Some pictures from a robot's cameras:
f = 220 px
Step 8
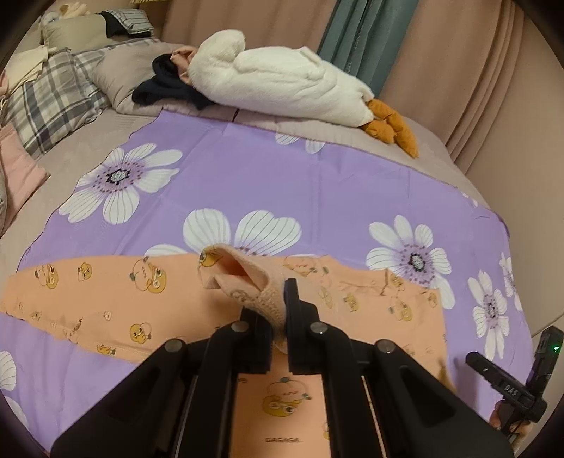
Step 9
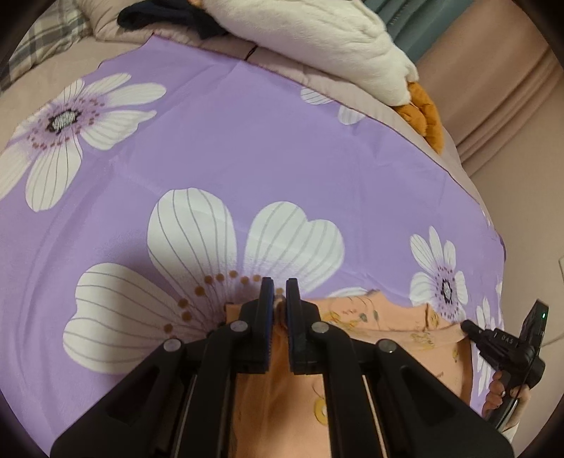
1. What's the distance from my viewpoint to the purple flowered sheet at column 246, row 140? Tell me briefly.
Depth: 21.9 cm.
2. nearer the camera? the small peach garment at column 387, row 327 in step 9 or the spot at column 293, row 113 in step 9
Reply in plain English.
The small peach garment at column 387, row 327 in step 9, by the look of it.
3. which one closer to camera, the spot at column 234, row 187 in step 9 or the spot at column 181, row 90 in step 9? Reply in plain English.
The spot at column 234, row 187 in step 9, by the look of it.
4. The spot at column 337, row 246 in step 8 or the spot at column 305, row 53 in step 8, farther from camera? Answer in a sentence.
The spot at column 305, row 53 in step 8 is the more distant one.
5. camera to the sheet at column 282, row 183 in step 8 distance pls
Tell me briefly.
Close to 40.2 cm.
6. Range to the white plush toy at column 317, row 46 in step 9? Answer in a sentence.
It's 25.0 cm away.
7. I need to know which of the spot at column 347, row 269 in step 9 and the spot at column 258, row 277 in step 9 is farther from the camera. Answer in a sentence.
The spot at column 347, row 269 in step 9 lies farther out.
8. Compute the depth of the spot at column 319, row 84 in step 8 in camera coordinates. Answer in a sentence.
I'd say 42.8 cm.
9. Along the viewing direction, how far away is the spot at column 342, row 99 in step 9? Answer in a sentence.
I'd estimate 32.8 cm.
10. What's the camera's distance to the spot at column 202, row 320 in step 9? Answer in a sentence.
It's 12.1 cm away.
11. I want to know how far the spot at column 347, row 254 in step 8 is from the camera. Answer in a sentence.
I'd say 32.5 cm.
